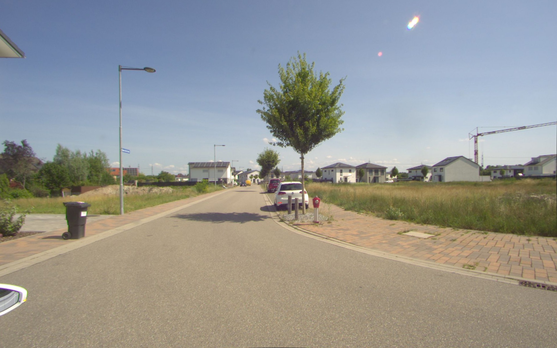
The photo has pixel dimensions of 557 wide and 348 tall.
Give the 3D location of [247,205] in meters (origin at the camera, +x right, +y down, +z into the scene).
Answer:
(-2.04, 1.63, 18.49)

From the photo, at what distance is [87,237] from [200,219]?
449 cm

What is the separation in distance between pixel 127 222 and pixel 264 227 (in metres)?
4.99

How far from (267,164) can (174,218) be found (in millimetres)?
28805

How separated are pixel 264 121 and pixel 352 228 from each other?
241 inches

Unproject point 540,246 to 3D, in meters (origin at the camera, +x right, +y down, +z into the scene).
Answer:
(5.93, 1.45, 6.44)

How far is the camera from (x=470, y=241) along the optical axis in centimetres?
711

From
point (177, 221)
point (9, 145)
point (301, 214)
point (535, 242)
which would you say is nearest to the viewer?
point (535, 242)

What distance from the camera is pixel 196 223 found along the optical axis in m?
10.5

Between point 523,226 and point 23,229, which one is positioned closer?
point 523,226

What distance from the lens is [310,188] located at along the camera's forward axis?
29386 mm

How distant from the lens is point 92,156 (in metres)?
65.3

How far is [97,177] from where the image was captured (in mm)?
62406

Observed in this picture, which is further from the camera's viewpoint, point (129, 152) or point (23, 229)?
point (129, 152)

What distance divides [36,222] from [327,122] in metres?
11.3

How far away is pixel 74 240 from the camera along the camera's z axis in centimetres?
726

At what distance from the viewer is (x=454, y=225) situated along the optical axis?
8.75 metres

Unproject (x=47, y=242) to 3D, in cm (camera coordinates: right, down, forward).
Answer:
(-564, 149, 693)

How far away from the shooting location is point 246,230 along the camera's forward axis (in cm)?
922

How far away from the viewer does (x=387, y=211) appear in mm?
11841

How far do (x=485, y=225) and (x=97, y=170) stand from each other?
238ft

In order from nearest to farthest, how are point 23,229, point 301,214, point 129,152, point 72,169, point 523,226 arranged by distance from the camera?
point 523,226 < point 23,229 < point 301,214 < point 129,152 < point 72,169
